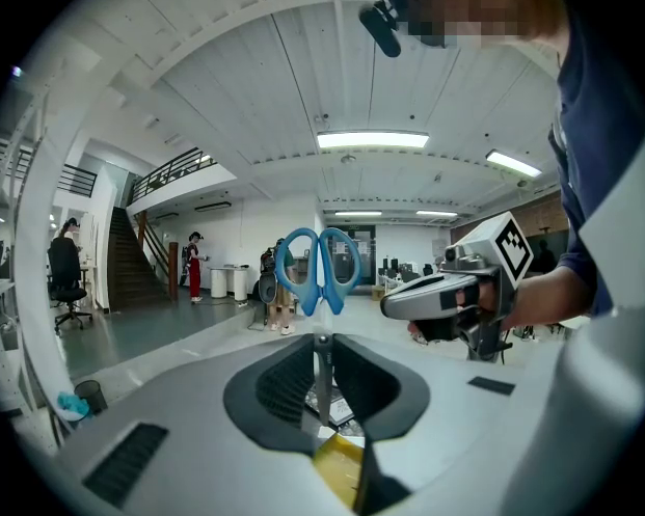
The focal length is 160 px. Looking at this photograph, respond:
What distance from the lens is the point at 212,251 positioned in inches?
135.37

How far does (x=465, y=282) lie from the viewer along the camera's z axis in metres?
0.117

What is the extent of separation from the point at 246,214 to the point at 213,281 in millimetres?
1722

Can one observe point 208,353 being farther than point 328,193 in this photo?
No

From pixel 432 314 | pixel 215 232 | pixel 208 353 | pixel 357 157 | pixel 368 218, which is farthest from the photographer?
pixel 368 218

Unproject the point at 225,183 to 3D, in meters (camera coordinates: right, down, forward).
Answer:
(-1.709, -1.329, 2.367)

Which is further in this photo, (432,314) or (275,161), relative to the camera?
(275,161)

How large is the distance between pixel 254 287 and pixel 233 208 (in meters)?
2.007

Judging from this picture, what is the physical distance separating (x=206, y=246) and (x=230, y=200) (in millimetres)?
1313

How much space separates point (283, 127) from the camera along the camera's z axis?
1518 millimetres

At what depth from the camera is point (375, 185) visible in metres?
2.913

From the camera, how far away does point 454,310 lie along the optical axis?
12.2cm

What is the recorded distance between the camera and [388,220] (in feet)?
15.214

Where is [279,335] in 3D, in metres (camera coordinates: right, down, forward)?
(-0.634, 1.164, 2.154)

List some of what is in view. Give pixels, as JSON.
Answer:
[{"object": "blue handles", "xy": [318, 267]}]

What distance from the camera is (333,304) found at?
119mm

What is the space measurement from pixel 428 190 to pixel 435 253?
2665mm

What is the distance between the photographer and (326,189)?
10.395ft
